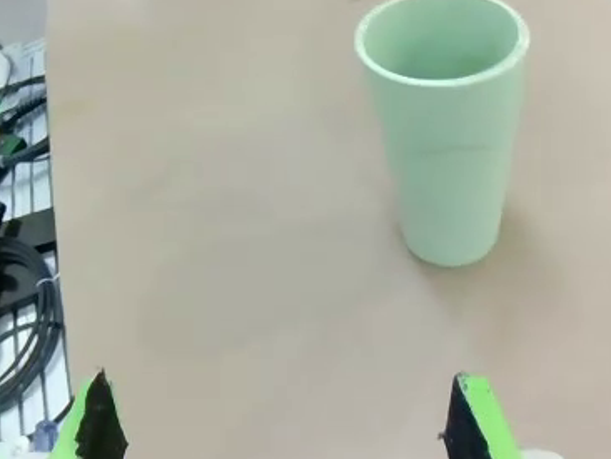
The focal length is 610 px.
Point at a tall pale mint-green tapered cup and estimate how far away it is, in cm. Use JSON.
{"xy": [449, 136], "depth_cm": 28.9}
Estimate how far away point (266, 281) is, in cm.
41.2
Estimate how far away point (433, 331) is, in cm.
35.8
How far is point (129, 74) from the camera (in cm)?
62.9
